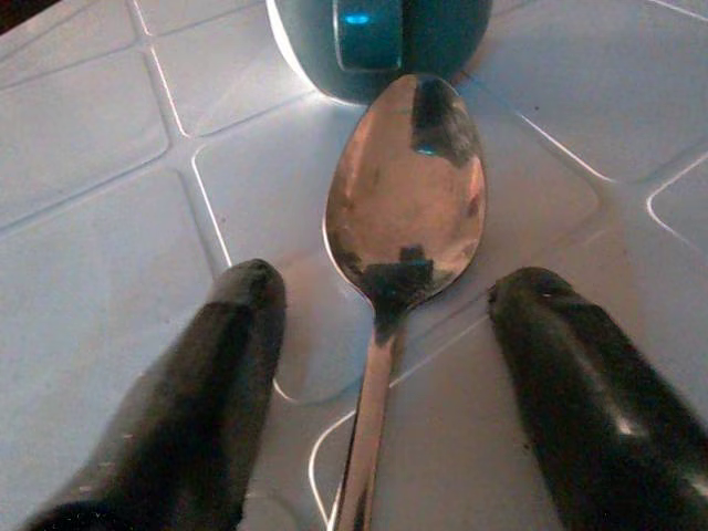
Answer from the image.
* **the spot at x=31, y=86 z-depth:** 17.8 centimetres
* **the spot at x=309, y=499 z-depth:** 8.2 centimetres
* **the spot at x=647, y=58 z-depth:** 15.4 centimetres
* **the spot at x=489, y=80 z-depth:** 15.4 centimetres
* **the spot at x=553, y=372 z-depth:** 7.5 centimetres
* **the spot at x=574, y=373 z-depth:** 6.9 centimetres
